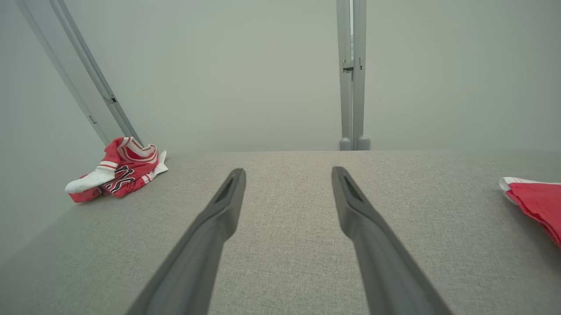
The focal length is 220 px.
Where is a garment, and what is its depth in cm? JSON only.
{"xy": [131, 164], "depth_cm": 46.4}
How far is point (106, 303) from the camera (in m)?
0.26
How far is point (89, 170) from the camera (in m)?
0.81
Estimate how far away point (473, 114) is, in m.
0.59
